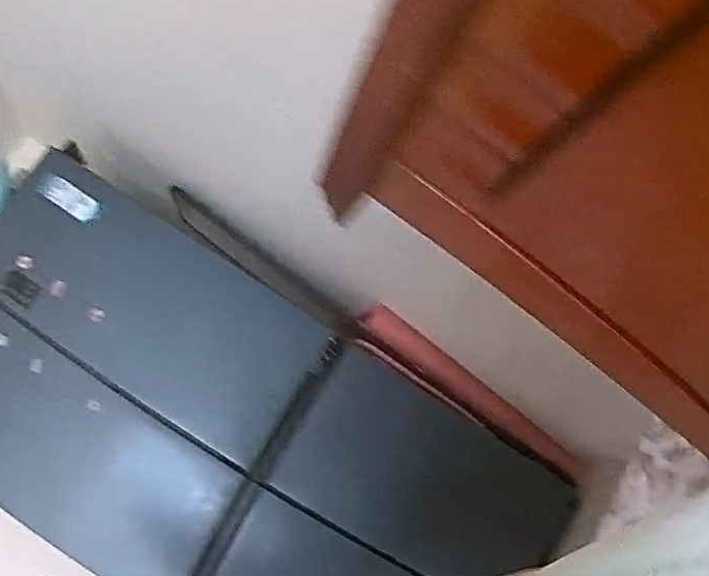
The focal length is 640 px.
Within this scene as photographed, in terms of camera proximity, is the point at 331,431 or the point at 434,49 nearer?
the point at 434,49

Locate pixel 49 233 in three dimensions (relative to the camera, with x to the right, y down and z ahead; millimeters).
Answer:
(-748, -166, 1436)

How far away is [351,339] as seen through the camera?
1.438 metres

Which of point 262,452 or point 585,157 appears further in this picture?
point 262,452

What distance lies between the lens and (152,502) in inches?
51.82

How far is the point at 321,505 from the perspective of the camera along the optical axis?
1341 millimetres

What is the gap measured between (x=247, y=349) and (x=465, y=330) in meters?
0.479

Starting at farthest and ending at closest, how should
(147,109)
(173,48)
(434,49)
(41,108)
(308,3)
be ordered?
(41,108), (147,109), (173,48), (308,3), (434,49)

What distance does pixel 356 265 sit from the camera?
1340 millimetres

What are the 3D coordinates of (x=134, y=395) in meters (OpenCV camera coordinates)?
(-0.499, 0.217, 1.358)

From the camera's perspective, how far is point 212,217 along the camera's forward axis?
1.536 metres

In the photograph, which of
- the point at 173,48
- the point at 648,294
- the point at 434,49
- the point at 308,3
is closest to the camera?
the point at 434,49

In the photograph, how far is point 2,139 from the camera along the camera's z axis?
1.806 m

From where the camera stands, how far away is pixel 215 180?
4.504ft

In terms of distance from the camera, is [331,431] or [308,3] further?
[331,431]

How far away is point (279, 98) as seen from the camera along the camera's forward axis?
997 millimetres

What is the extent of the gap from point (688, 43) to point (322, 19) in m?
0.725

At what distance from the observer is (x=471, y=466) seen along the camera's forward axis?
1.423 m

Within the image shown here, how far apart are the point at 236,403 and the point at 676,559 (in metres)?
1.301

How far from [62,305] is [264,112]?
70.1cm

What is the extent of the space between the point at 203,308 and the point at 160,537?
1.690 feet

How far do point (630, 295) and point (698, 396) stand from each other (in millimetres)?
77

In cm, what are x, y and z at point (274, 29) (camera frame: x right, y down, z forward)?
(-12.6, -37.6, 86.6)
